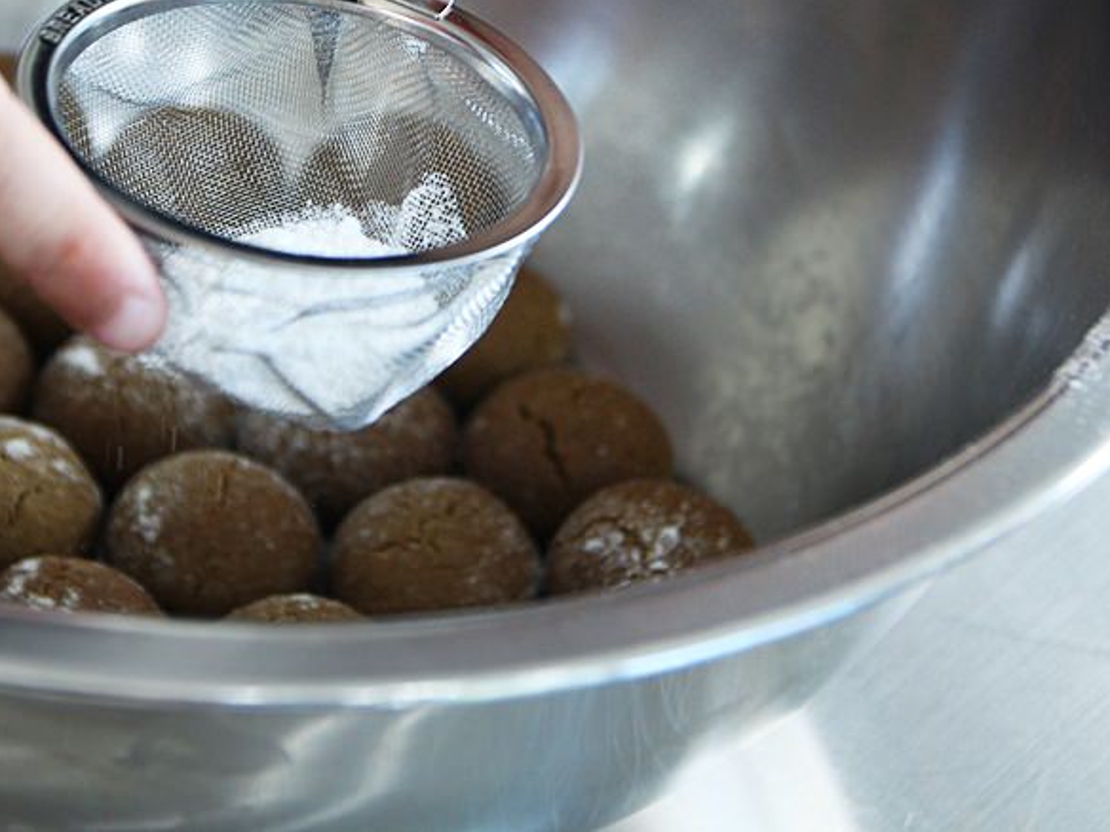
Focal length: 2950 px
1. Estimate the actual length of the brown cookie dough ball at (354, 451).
~31mm.
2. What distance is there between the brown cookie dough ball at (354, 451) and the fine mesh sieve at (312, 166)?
~42mm.
